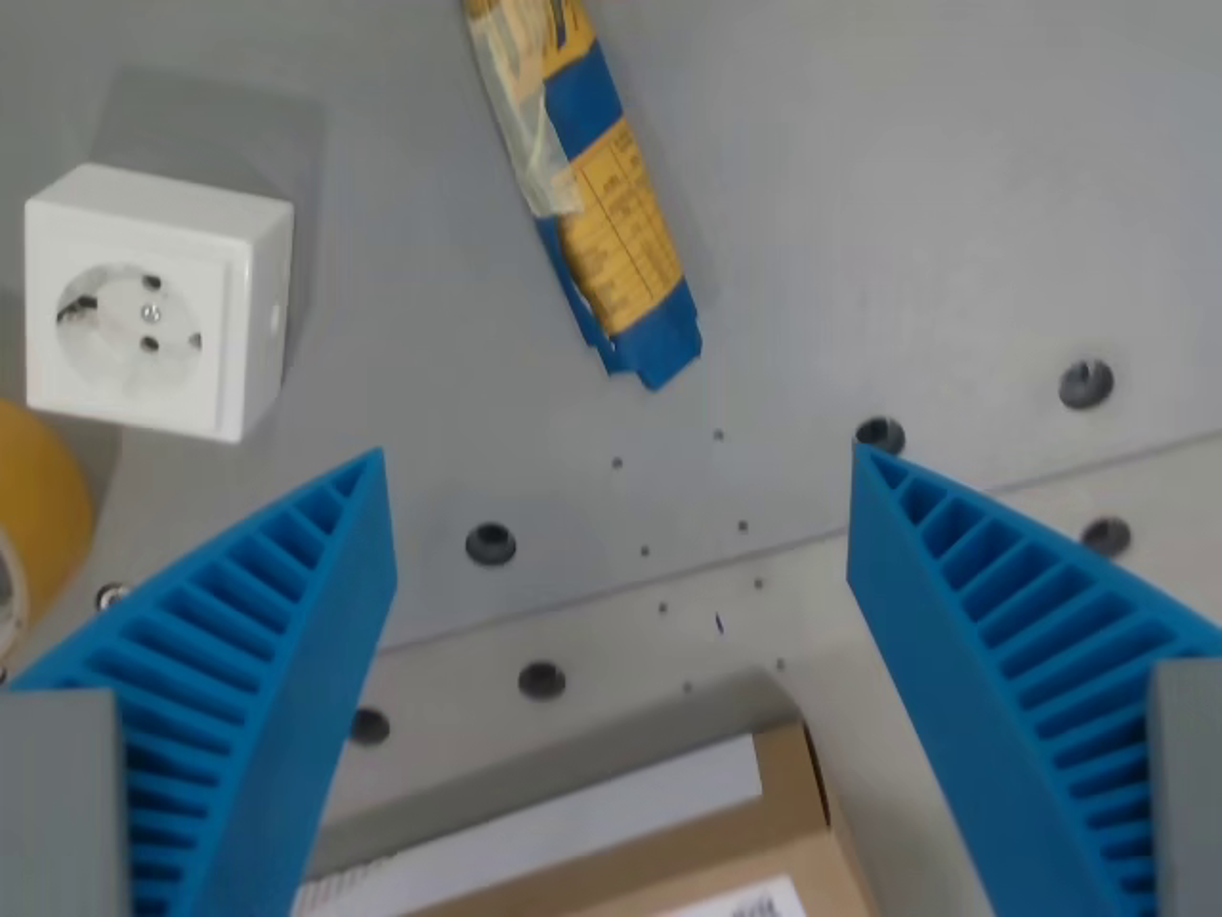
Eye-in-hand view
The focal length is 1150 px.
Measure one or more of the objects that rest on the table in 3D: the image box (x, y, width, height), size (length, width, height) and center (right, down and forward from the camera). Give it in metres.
1. white power socket: [25, 164, 269, 277]; [0.064, 0.064, 0.049]; [-0.132, -0.048, 0.349] m

